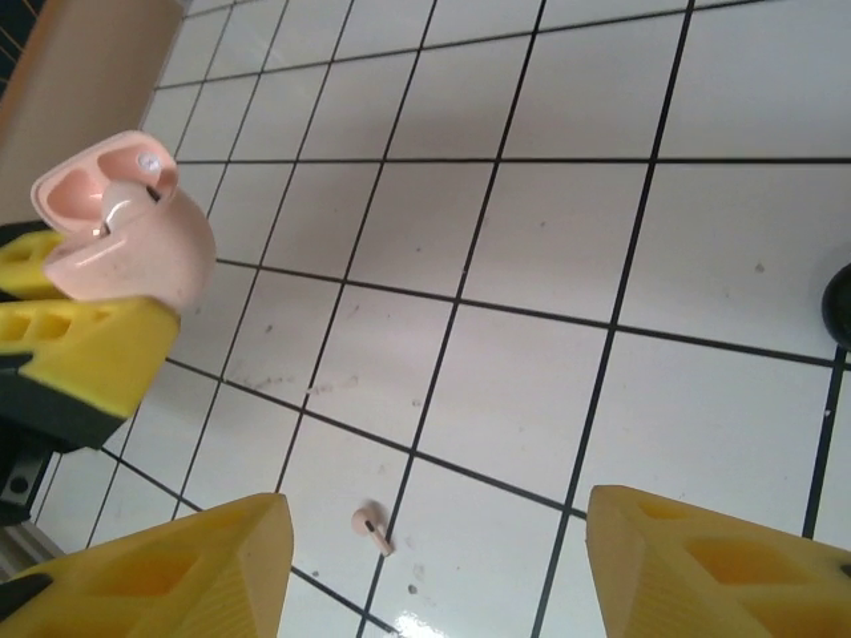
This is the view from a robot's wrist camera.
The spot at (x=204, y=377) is 0.0 centimetres above the counter.
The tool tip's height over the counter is 20.0 centimetres.
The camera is 28.7 centimetres above the counter.
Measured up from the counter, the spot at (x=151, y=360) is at 19.4 centimetres.
